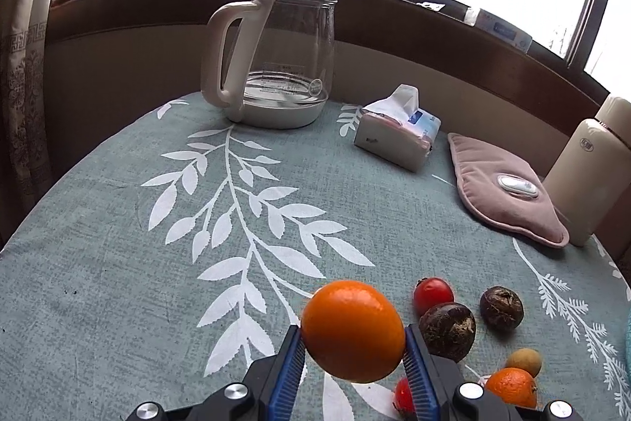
Q1. Would you mind estimating how wide the large orange @ (x=352, y=331) is?
a) 41 millimetres
b) 77 millimetres
c) 22 millimetres
A1. a

Q2. Which is farther from the spot the photo was taken from, the kettle or the tomato @ (x=432, y=291)?
a) the kettle
b) the tomato
A2. a

